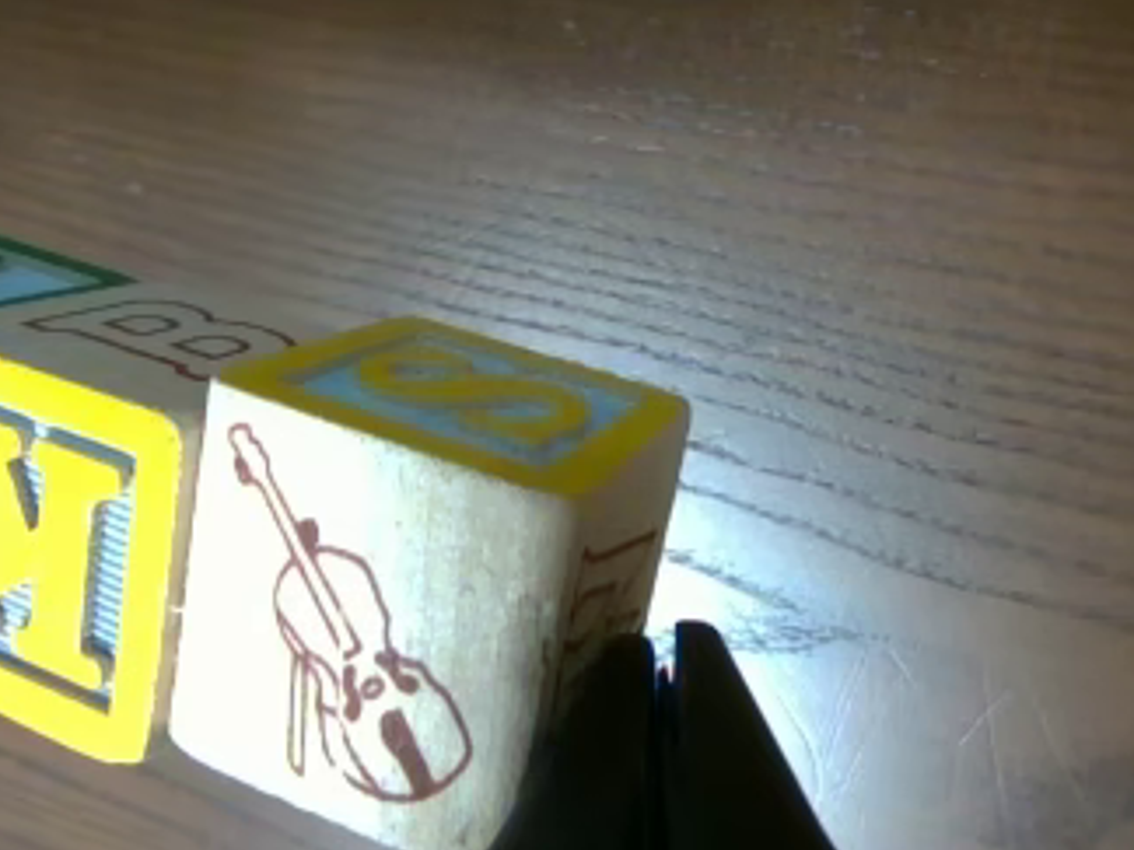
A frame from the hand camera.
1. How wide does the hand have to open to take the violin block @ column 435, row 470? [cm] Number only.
3.2
